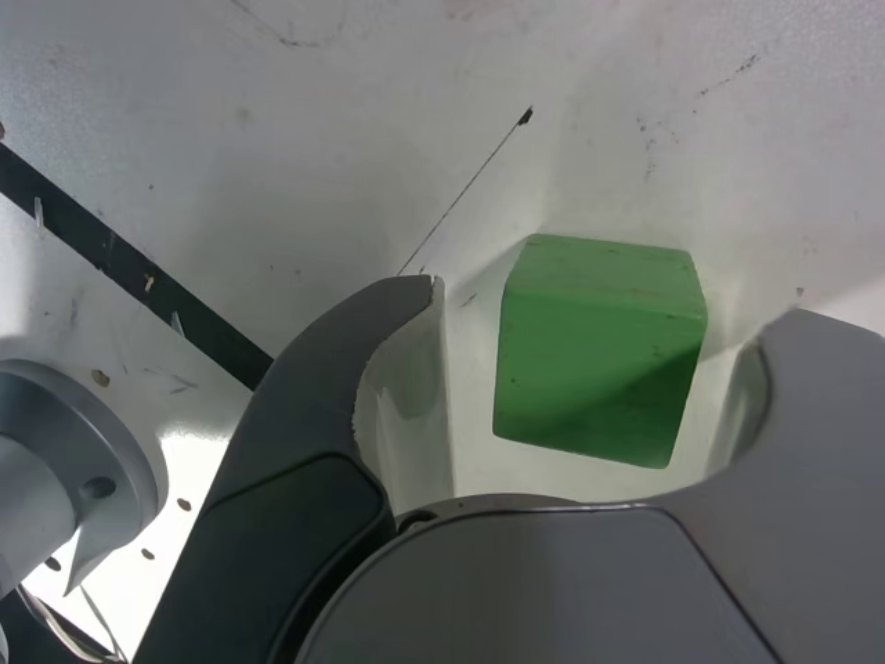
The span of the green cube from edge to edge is 38 mm.
